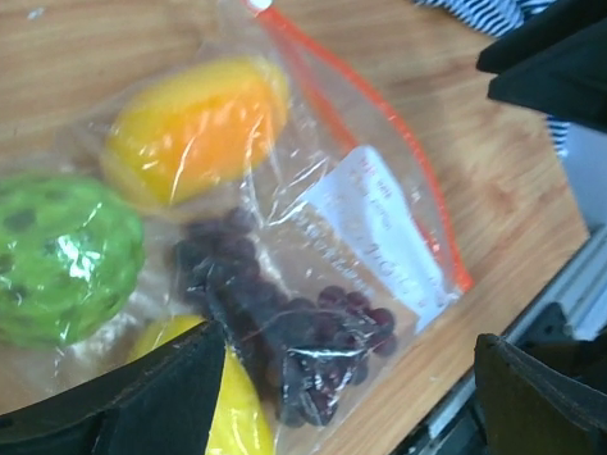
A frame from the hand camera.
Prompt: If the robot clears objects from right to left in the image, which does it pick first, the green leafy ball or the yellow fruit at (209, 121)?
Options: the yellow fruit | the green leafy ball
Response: the yellow fruit

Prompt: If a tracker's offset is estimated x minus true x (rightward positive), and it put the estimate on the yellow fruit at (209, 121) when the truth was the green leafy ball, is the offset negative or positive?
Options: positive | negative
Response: positive

